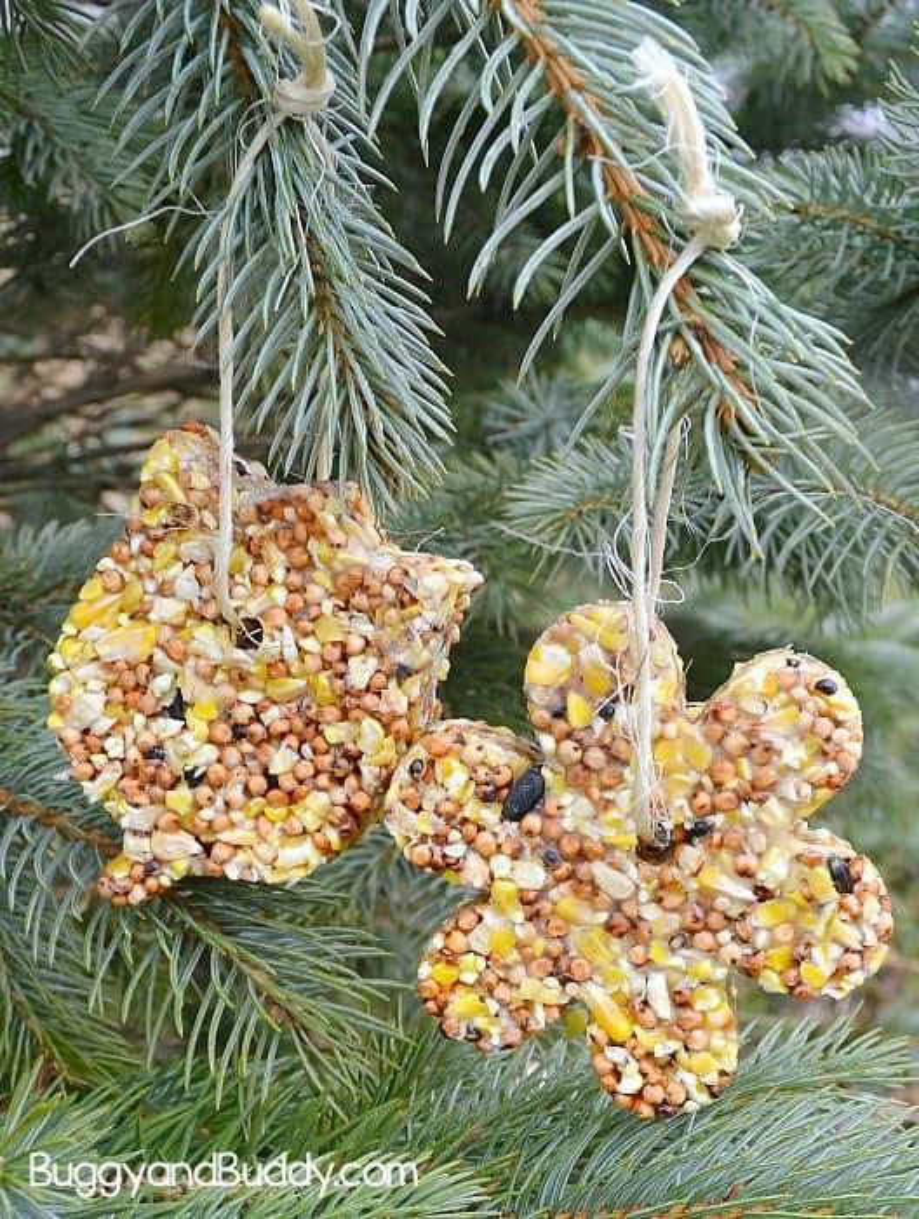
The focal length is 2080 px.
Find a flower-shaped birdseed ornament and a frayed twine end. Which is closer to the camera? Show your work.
Flower-shaped birdseed ornament: at (630, 888), depth ≈ 37.8 cm
Frayed twine end: at (688, 147), depth ≈ 32.6 cm
Compare the depths: 32.6 < 37.8
Closer to the camera: frayed twine end
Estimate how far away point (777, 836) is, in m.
0.377
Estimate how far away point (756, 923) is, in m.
0.378
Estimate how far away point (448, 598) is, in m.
0.389
